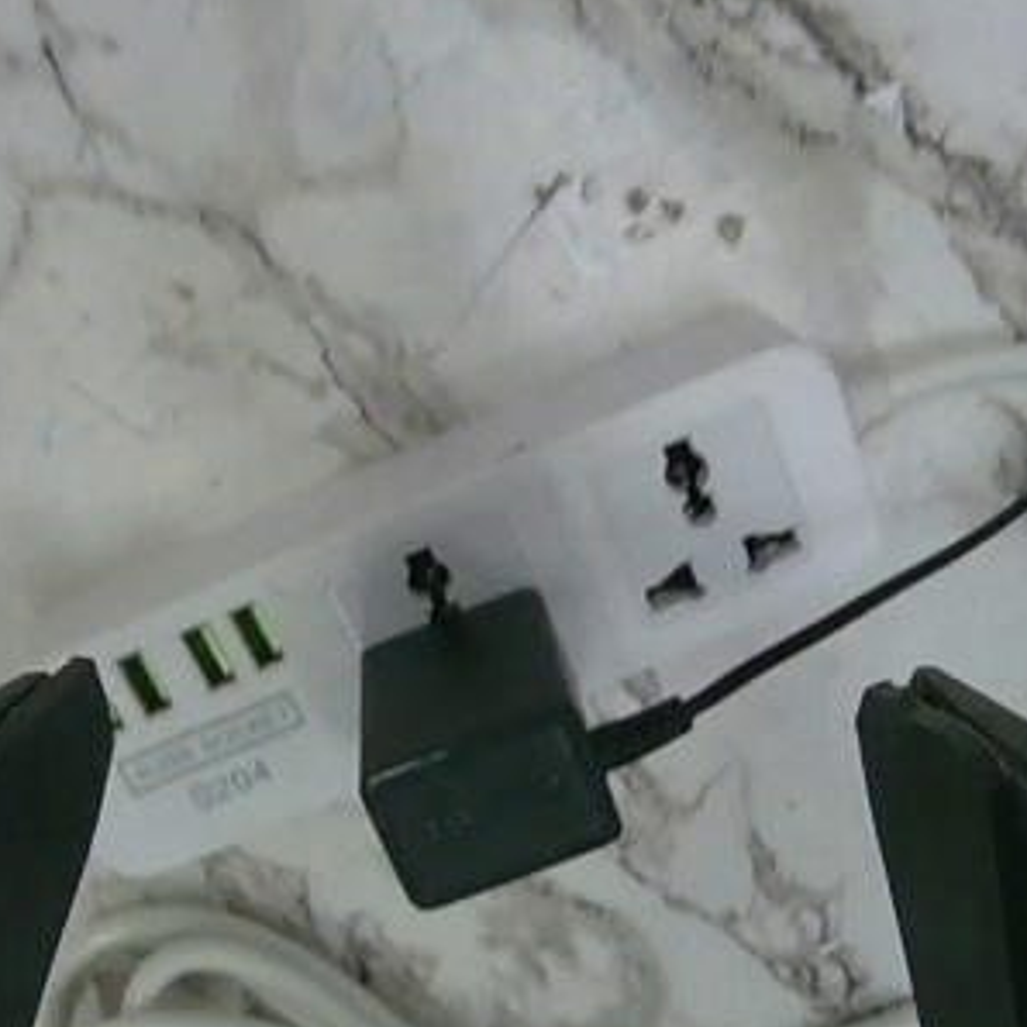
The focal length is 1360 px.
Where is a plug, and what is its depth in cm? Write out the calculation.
Position in the image: (480, 770)
Opposite edges: (362, 787), (577, 713)
Size in pixels = sqrt((577 - 362)**2 + (787 - 713)**2) = 227 px
Actual size ~ 3.4 cm
Distance from the camera = focal length * actual size / size in pixels = 1360 * 3.4 / 227 = 20.4 cm
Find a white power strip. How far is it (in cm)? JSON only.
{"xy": [673, 494], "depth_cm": 24.2}
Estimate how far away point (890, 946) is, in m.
0.321
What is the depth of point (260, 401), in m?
0.256
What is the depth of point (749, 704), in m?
0.293
